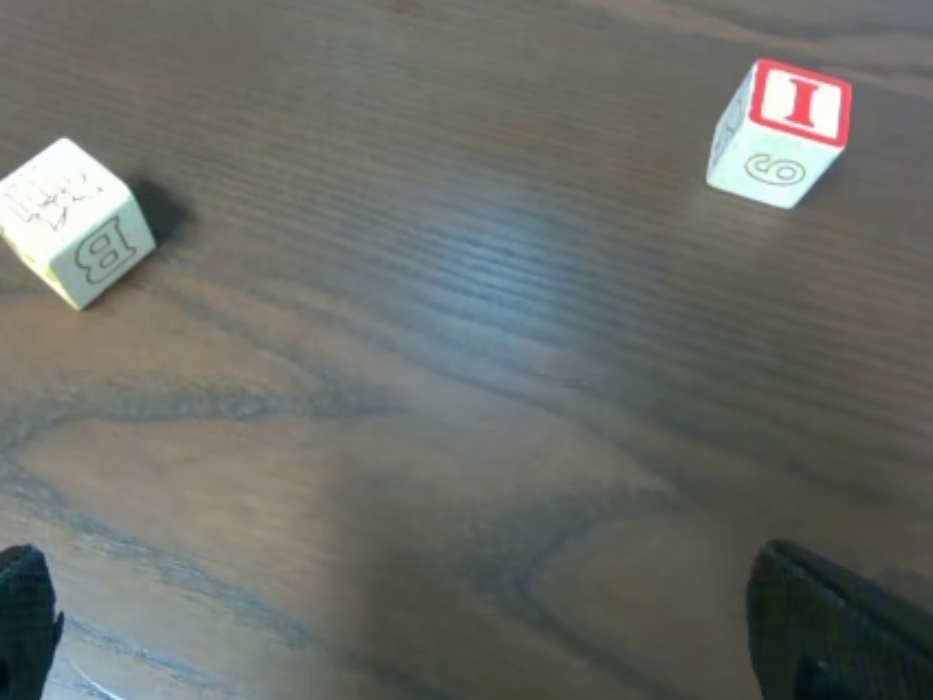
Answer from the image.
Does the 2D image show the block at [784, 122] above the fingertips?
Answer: yes
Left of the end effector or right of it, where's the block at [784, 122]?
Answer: right
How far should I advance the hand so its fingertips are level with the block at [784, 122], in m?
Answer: about 0.148 metres
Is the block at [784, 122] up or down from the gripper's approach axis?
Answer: up
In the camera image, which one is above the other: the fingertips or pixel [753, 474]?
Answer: pixel [753, 474]
